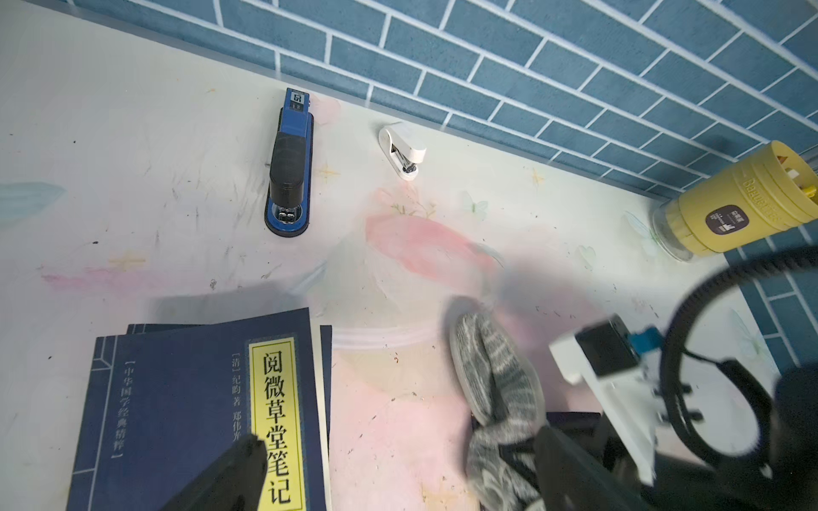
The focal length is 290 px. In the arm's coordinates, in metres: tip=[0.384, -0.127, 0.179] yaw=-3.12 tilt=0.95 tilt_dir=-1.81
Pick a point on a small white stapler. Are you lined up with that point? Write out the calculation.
Small white stapler: at (404, 147)
Spot straight below the gripper: (330, 423)
Error right in the image ≈ 0.052 m
Error up in the image ≈ 0.267 m
Image right, in the arm's axes = (cos(yaw), sin(yaw)) = (cos(-3.12), sin(-3.12)) = (-1.000, -0.022)
Image up, in the arm's axes = (-sin(yaw), cos(yaw)) = (0.022, -1.000)
Move = error right × image right + error up × image up = 0.052 × (-1.000, -0.022) + 0.267 × (0.022, -1.000) = (-0.046, -0.268) m
Target = tip + move = (0.384, -0.127) + (-0.046, -0.268) = (0.338, -0.395) m
Length of the move = √((-0.046)² + (-0.268)²) = 0.272 m
Lined up (within 0.02 m)? 0.272 ≥ 0.02, so no
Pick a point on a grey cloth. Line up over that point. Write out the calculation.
Grey cloth: at (498, 378)
Spot straight below the gripper: (330, 423)
Error right in the image ≈ 0.150 m
Error up in the image ≈ 0.034 m
Image right, in the arm's axes = (cos(yaw), sin(yaw)) = (cos(-3.12), sin(-3.12)) = (-1.000, -0.022)
Image up, in the arm's axes = (-sin(yaw), cos(yaw)) = (0.022, -1.000)
Move = error right × image right + error up × image up = 0.150 × (-1.000, -0.022) + 0.034 × (0.022, -1.000) = (-0.149, -0.037) m
Target = tip + move = (0.384, -0.127) + (-0.149, -0.037) = (0.235, -0.164) m
Length of the move = √((-0.149)² + (-0.037)²) = 0.154 m
Lined up to begin with (within 0.02 m)? 0.154 ≥ 0.02, so no
